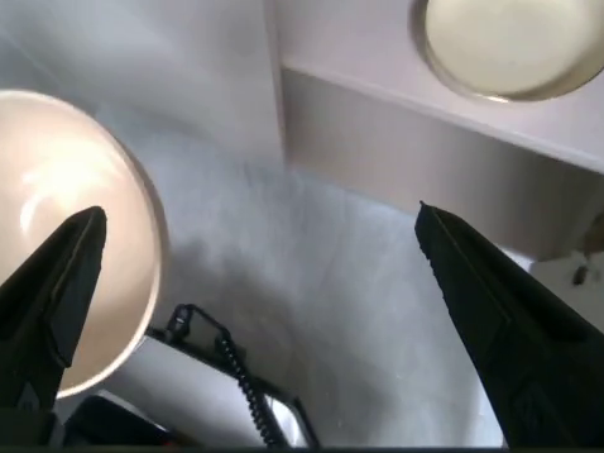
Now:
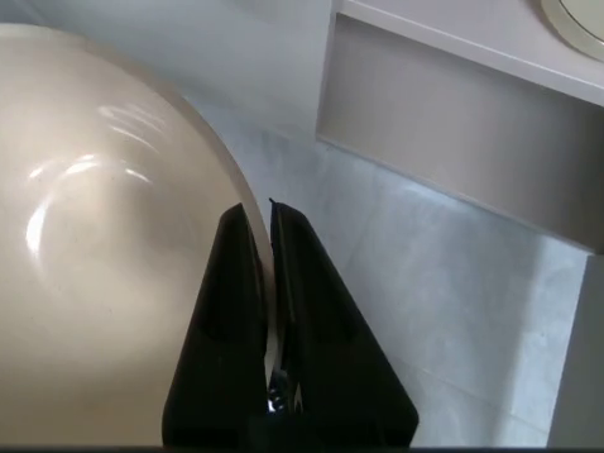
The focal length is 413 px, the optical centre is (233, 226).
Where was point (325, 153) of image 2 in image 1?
[300, 180]
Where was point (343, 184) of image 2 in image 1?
[317, 207]
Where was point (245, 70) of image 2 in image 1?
[218, 111]
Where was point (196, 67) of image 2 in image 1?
[179, 109]
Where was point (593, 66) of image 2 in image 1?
[465, 106]
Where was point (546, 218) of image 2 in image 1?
[494, 232]
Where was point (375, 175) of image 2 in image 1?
[346, 198]
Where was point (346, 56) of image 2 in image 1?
[313, 95]
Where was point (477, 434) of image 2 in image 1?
[447, 434]
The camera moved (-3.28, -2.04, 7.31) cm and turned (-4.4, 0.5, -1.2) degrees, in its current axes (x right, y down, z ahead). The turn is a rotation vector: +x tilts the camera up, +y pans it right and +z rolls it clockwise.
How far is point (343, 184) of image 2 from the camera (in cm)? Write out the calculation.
In image 1: (317, 207)
Lens distortion: small
Corrected for the turn = (317, 207) rotated by (4.4, -0.5, 1.2) degrees = (314, 177)
Parallax in x = 314 − 343 = -29 px
Pixels from centre = 314 − 233 = 81 px
Depth = (focal length × move right − pixels from centre × move ahead) ÷ parallax = (413 × (-3.28) − 81 × 7.31) ÷ (-29) = (-1354.64 − 592.11) ÷ (-29) = -1946.75 ÷ (-29) = 67.1 cm
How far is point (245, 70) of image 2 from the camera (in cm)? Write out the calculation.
In image 1: (218, 111)
Lens distortion: small
Corrected for the turn = (218, 111) rotated by (4.4, -0.5, 1.2) degrees = (217, 76)
Parallax in x = 217 − 245 = -28 px
Pixels from centre = 217 − 233 = -16 px
Depth = (focal length × move right − pixels from centre × move ahead) ÷ parallax = (413 × (-3.28) − (-16) × 7.31) ÷ (-28) = (-1354.64 − (-116.96)) ÷ (-28) = -1237.68 ÷ (-28) = 44.2 cm
